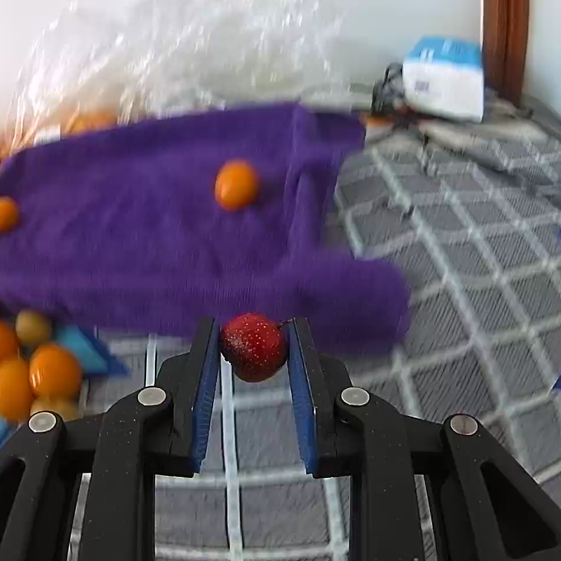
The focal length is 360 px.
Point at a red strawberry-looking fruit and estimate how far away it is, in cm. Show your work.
Location: (253, 346)
Edges: (235, 317), (272, 375)
Size in the image = √((272 - 235)² + (375 - 317)²) = 69 px
Physical size ≈ 2.2 cm
Distance = focal length × physical size / size in the image = 360 × 2.2 / 69 = 11.5 cm
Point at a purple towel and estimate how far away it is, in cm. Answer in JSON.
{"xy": [124, 241], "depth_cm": 25.3}
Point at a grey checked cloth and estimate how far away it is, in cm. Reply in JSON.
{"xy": [504, 309], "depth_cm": 16.0}
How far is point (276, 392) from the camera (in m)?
0.16
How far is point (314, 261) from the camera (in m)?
0.17
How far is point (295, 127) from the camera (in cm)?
27.9
